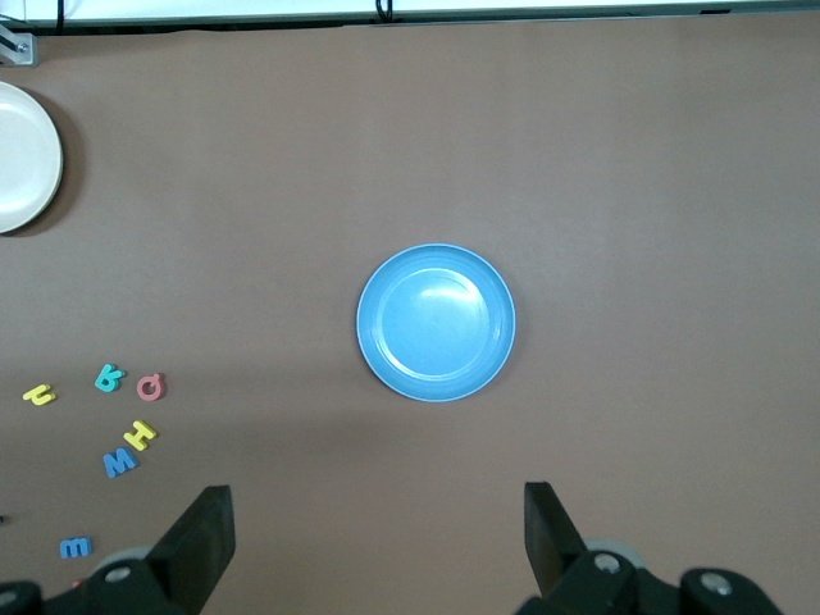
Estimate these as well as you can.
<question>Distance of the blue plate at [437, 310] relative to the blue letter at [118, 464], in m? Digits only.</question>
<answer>0.471</answer>
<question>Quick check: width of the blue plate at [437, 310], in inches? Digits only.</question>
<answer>7.7</answer>
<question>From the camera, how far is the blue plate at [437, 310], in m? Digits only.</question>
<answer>0.638</answer>
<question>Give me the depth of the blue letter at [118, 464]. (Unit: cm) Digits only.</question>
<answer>65.4</answer>
